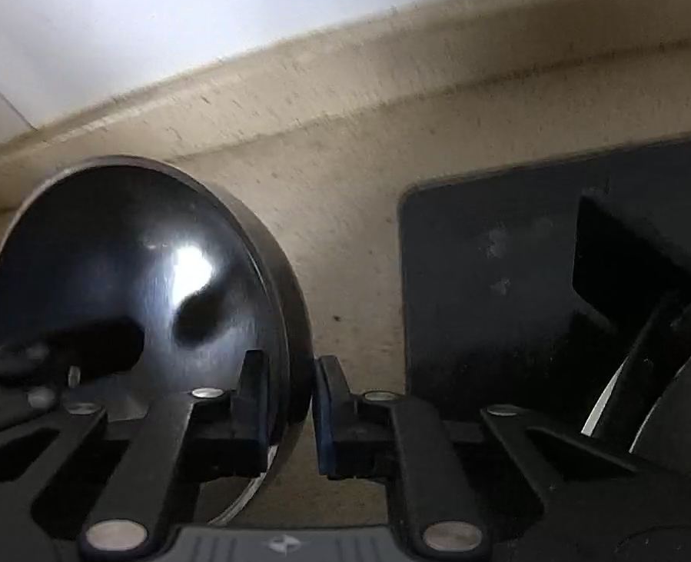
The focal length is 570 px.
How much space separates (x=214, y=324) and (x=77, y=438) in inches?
3.42

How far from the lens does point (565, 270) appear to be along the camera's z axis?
0.206 metres

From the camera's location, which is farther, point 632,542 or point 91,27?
point 91,27

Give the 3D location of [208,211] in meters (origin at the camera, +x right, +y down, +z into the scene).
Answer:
(-0.038, -0.019, 0.154)

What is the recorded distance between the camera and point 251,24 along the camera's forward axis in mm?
253

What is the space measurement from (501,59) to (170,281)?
19.0 centimetres

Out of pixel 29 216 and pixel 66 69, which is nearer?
pixel 29 216

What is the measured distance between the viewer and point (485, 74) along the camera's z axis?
0.865ft

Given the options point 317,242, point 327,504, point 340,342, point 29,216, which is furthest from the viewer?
point 317,242

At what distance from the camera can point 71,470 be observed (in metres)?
0.070

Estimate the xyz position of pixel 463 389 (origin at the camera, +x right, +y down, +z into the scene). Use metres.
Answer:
(0.042, 0.039, 0.198)

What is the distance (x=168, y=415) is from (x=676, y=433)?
15.7cm

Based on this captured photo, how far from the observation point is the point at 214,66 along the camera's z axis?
0.272 metres

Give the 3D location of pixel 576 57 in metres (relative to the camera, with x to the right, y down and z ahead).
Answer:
(0.117, -0.107, 0.252)

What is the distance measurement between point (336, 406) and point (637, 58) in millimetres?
244

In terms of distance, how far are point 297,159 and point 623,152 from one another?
0.512ft

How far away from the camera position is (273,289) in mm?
133

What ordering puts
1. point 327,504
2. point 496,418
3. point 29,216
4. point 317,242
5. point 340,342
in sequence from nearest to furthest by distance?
1. point 496,418
2. point 29,216
3. point 327,504
4. point 340,342
5. point 317,242

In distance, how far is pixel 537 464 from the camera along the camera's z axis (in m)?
0.075

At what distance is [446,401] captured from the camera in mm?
198

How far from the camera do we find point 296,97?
276 millimetres

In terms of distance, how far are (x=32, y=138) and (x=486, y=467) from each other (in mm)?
321

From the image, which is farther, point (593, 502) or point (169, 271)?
point (169, 271)
